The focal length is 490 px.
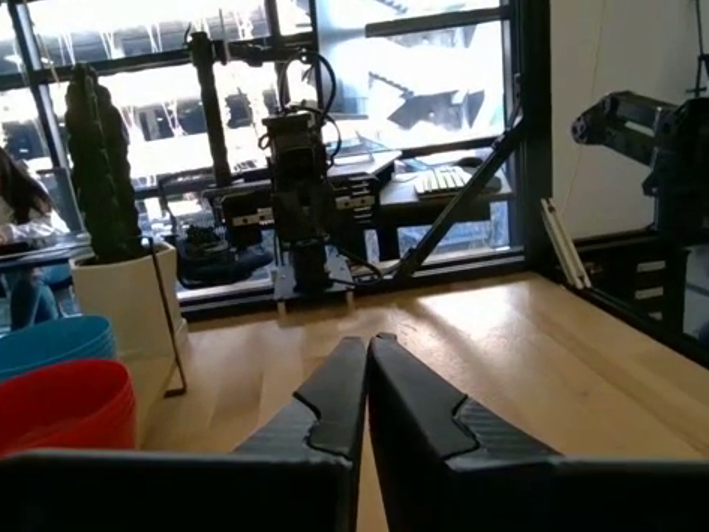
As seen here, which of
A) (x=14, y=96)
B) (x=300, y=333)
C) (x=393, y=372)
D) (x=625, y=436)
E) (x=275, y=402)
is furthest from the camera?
(x=14, y=96)

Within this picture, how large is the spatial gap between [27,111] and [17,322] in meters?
1.45

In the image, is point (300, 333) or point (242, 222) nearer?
point (242, 222)

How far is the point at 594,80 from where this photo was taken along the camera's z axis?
269.8cm

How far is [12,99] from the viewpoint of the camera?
299.1cm

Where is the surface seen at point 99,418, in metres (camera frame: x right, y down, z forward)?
(-0.159, 0.095, 0.289)

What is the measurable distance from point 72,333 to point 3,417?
0.475 feet

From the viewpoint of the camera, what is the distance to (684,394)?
1.483ft

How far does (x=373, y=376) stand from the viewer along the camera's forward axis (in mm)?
86

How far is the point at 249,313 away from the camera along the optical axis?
0.77 metres

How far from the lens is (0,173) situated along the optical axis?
2.53 metres

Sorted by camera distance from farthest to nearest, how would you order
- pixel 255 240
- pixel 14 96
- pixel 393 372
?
pixel 14 96, pixel 255 240, pixel 393 372

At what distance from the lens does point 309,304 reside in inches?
30.77

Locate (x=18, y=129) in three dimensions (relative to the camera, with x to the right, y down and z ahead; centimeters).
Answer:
(-222.1, -90.3, 303.3)

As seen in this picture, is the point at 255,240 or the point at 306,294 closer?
the point at 255,240

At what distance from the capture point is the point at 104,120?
0.56m

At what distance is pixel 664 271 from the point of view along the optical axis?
0.86 m

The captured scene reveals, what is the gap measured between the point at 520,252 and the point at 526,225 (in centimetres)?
5.7

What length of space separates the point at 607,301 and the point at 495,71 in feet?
10.55

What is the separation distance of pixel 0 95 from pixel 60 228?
1.15m

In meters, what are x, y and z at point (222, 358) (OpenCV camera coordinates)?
(-0.173, 0.122, 0.621)

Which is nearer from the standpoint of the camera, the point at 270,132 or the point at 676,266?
the point at 270,132

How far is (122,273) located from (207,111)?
3.044 ft
